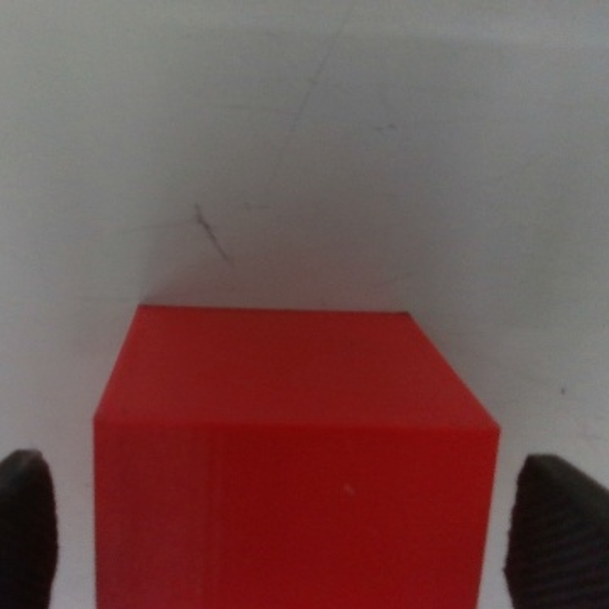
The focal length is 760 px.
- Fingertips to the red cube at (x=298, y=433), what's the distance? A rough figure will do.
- 0.03 meters from the fingertips.
